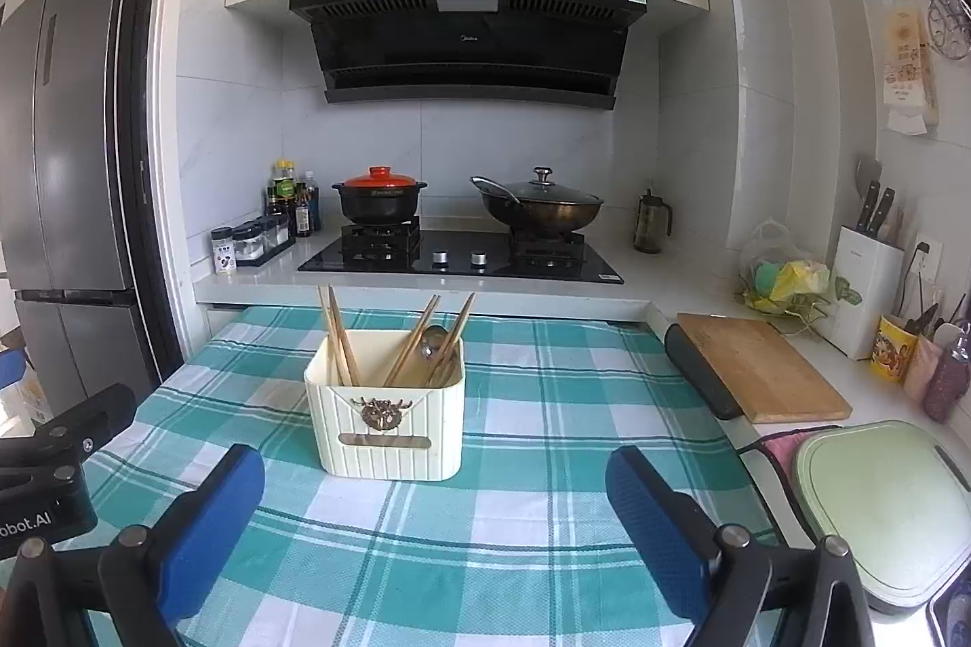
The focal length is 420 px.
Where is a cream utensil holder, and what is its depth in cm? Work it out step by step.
Pixel: (374, 430)
Endpoints: (309, 402), (463, 407)
Span in pixels = sqrt((463 - 309)^2 + (407 - 402)^2) = 154 px
True span ≈ 15.5 cm
Depth = focal length * true span / span in pixels = 420 * 15.5 / 154 = 42.3 cm
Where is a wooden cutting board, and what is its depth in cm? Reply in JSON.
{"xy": [774, 385], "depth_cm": 43.6}
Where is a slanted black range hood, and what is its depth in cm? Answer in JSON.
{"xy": [401, 36], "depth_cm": 95.7}
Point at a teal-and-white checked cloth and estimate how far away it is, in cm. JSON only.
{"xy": [491, 599], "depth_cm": 30.1}
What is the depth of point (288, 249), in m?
1.131
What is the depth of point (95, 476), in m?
0.382
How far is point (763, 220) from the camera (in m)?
0.741
